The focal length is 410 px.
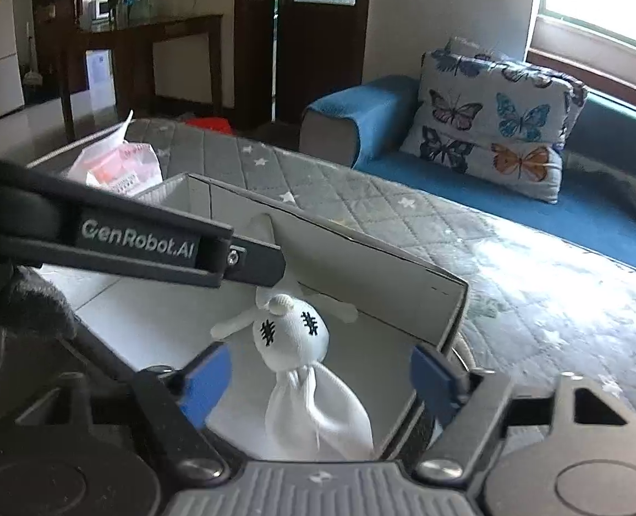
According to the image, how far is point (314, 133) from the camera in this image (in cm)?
126.4

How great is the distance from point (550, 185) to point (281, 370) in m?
1.335

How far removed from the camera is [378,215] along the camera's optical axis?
476 mm

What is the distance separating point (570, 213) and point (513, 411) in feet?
4.562

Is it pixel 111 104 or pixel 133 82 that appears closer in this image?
pixel 133 82

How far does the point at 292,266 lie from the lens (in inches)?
13.95

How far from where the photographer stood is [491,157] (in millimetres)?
1326

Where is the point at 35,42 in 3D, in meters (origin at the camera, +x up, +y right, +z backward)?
(2.390, -3.155, -3.291)

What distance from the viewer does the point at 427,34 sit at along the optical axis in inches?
64.51

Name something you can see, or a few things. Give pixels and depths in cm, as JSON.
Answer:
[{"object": "white cloth doll", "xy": [294, 337], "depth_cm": 25.6}, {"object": "grey quilted table", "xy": [375, 200], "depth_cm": 50.5}, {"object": "white open box", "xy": [375, 266], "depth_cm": 31.2}]

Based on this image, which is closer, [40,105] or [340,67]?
[340,67]

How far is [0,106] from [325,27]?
331.4cm

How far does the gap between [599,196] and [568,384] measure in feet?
5.481

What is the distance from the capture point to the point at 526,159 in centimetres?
128.1

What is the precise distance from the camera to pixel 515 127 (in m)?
1.295

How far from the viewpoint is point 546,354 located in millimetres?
310

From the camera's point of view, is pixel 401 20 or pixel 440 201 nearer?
pixel 440 201

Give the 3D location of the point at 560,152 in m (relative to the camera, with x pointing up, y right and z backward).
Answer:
(0.391, 0.905, -1.302)
